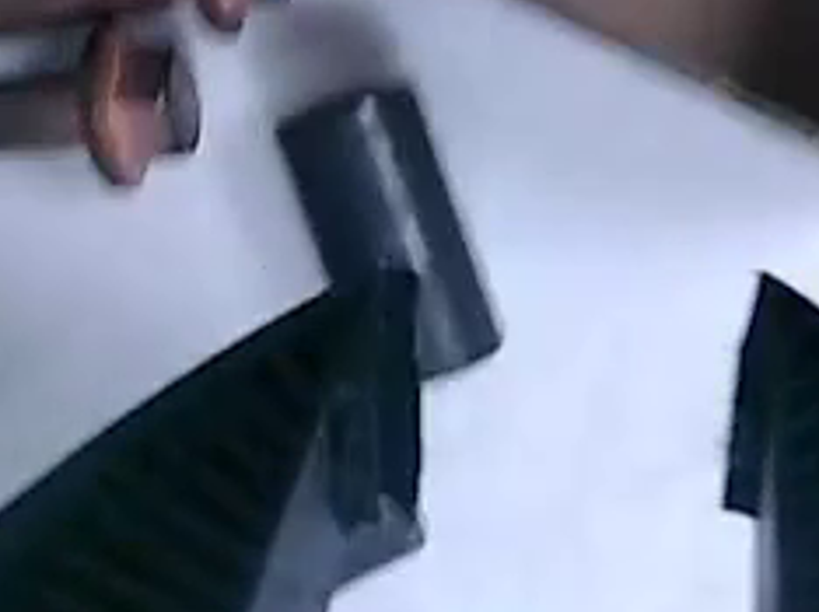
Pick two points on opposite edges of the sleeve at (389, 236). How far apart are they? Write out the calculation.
Actual size ≈ 3.4 cm
Endpoints: (339, 96), (439, 376)
Size in pixels = sqrt((439 - 339)^2 + (376 - 96)^2) = 297 px
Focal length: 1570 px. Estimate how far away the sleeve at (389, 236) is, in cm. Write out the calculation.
Depth = focal length * actual size / size in pixels = 1570 * 3.4 / 297 = 18.0 cm
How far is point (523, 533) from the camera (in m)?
0.198
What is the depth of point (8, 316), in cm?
19.6
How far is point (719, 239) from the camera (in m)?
0.196
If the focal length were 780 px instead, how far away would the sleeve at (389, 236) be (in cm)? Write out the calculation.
Depth = focal length * actual size / size in pixels = 780 * 3.4 / 297 = 8.9 cm
